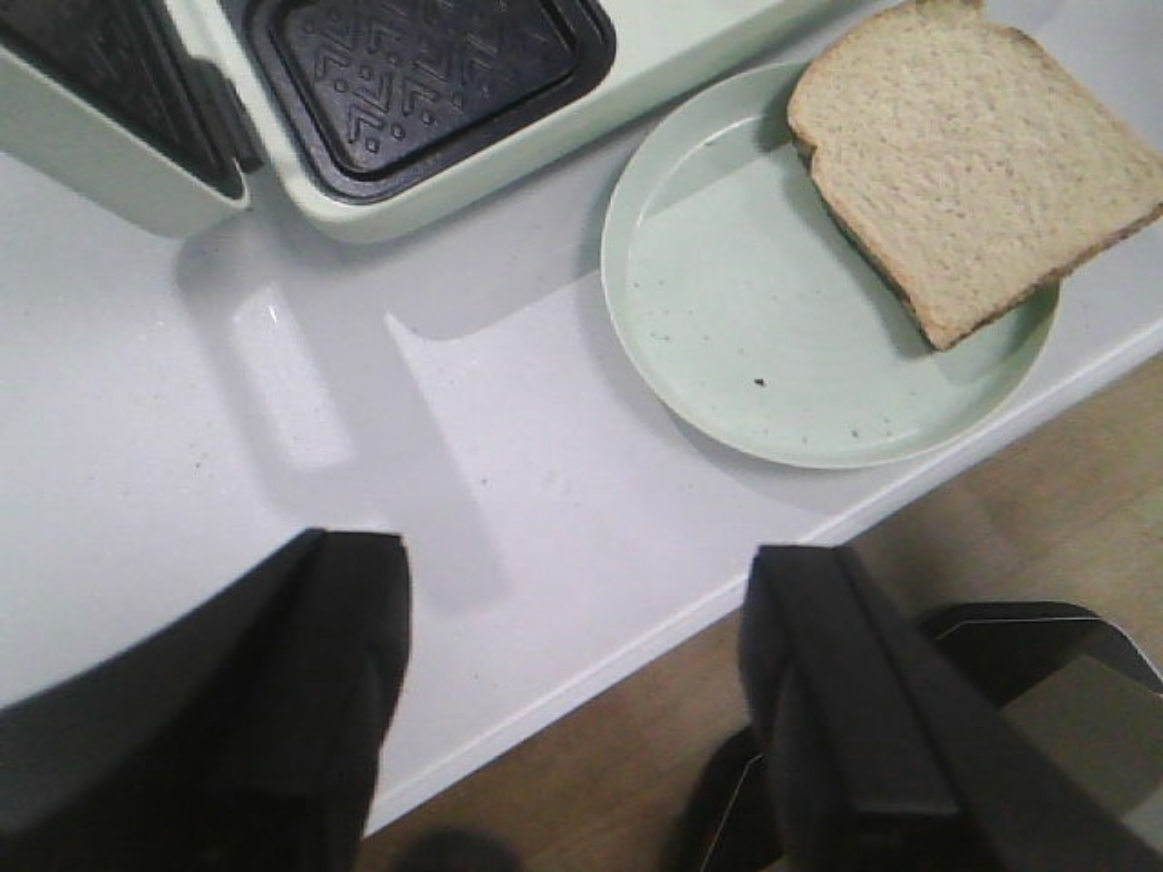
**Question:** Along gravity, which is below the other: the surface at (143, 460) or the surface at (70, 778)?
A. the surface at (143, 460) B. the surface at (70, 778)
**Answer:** A

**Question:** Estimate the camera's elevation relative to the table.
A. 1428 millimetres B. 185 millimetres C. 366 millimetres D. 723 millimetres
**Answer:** C

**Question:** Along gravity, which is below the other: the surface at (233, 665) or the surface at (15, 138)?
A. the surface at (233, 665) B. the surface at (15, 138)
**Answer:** B

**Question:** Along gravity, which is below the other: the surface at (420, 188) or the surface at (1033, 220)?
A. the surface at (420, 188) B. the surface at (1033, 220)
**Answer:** B

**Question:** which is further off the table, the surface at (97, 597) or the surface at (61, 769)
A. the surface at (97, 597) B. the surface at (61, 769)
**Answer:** B

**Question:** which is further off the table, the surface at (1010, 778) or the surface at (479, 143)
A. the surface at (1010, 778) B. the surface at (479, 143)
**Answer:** A

